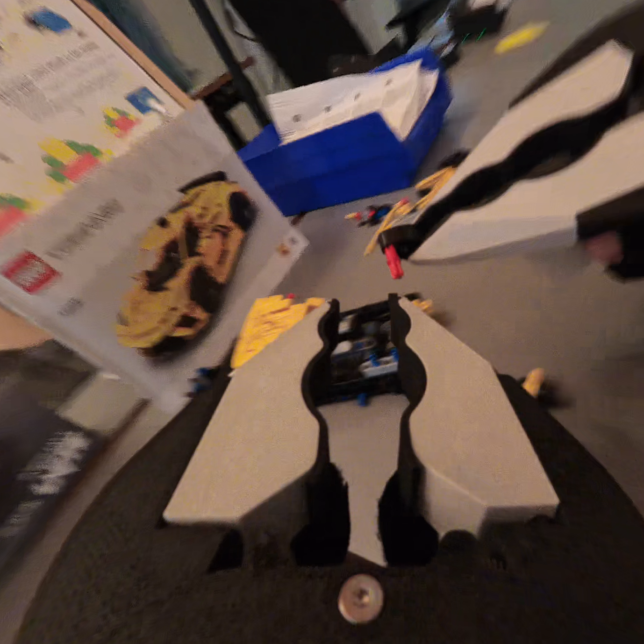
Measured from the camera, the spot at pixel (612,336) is two hundred eight millimetres away.
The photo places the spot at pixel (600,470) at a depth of sixty-three millimetres.
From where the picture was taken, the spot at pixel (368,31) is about four thousand four hundred sixty-three millimetres away.
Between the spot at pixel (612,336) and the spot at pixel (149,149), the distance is four hundred twenty millimetres.
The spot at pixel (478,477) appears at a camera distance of sixty-five millimetres.
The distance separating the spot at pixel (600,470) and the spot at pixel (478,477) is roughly twenty-four millimetres.
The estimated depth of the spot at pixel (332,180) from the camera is five hundred twenty-eight millimetres.
